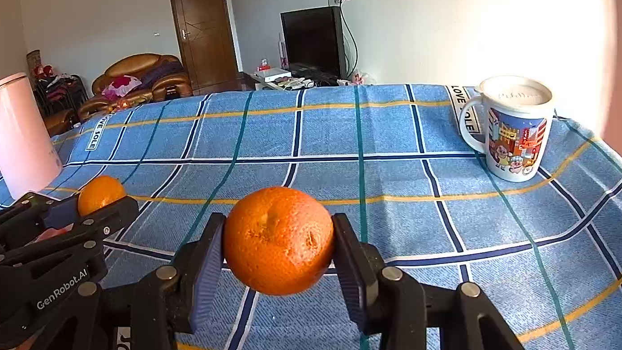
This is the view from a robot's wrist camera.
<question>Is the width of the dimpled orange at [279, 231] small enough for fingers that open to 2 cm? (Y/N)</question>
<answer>N</answer>
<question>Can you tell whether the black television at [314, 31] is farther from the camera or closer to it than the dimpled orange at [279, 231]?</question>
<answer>Farther</answer>
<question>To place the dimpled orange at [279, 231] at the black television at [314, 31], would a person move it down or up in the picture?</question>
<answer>Up</answer>
